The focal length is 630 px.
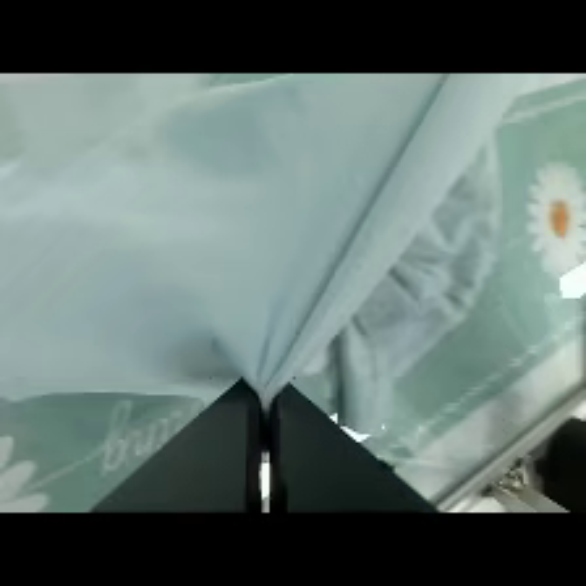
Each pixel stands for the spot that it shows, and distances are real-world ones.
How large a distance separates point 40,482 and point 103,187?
0.167 m

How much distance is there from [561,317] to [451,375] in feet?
0.550

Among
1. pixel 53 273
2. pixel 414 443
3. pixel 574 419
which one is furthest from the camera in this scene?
pixel 574 419

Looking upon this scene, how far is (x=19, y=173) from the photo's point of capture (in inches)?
12.89

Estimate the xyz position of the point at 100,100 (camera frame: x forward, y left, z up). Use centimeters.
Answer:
(34.9, 9.6, 11.3)

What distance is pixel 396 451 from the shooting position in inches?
19.89

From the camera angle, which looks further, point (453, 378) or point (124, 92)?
point (453, 378)

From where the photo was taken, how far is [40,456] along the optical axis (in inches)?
13.58

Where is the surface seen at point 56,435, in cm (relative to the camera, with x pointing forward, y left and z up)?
(35.0, 12.1, -7.4)

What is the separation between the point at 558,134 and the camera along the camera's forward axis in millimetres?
595

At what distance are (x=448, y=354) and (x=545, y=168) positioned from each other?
8.20 inches

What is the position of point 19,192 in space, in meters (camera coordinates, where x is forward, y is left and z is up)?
(0.328, 0.132, 0.058)

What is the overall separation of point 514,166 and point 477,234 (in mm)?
77

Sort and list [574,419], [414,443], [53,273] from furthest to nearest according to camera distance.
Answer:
1. [574,419]
2. [414,443]
3. [53,273]

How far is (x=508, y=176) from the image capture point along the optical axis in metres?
0.559

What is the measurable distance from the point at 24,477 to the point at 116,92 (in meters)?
0.219

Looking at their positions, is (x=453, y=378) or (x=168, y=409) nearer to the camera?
(x=168, y=409)

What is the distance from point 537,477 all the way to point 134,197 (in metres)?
0.486

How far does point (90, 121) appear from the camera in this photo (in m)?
0.347

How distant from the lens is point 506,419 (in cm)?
58.5

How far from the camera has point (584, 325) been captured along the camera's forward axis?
64.9 centimetres

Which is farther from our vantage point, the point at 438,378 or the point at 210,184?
the point at 438,378

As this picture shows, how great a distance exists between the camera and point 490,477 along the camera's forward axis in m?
0.578
